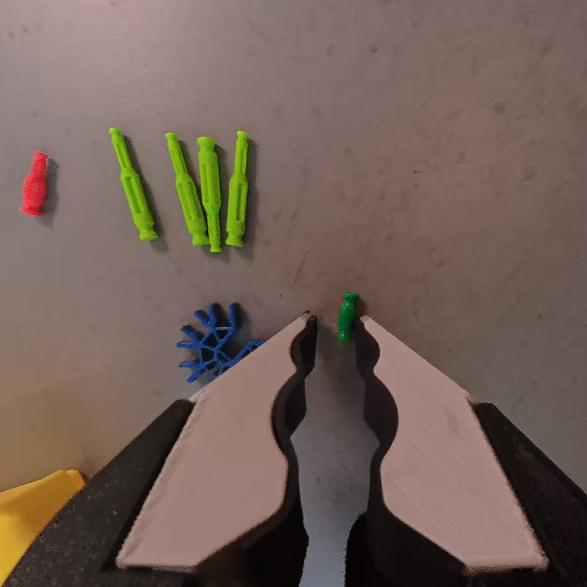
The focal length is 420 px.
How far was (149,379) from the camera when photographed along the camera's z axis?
0.171 m

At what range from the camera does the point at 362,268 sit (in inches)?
6.06

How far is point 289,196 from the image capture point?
0.157 metres

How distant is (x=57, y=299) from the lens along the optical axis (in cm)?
17.6

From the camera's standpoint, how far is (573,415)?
0.141m

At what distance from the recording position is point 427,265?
149mm

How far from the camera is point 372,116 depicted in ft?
0.494

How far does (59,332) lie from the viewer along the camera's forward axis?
0.177m

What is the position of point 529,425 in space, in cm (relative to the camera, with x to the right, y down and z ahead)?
(9.0, 5.0, 14.4)

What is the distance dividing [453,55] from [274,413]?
0.128 meters

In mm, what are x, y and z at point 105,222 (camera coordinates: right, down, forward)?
(-67, -24, 170)

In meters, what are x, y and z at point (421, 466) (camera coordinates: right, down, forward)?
(0.025, 0.033, 0.073)

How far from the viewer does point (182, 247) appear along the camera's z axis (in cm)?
16.6

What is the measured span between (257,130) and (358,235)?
0.161 feet
